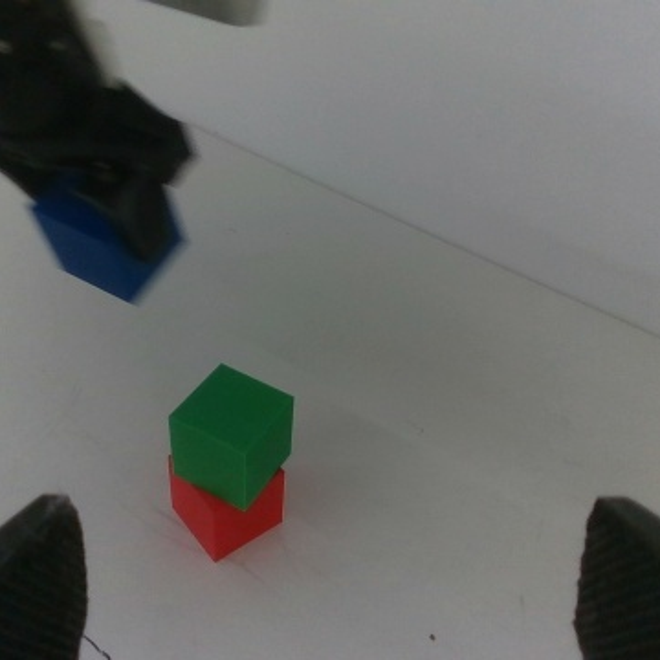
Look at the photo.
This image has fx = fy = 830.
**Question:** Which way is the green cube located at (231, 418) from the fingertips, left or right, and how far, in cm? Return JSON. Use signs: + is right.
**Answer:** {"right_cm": -4.0}

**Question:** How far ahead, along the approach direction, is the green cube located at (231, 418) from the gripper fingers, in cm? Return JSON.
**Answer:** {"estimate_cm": 30.3}

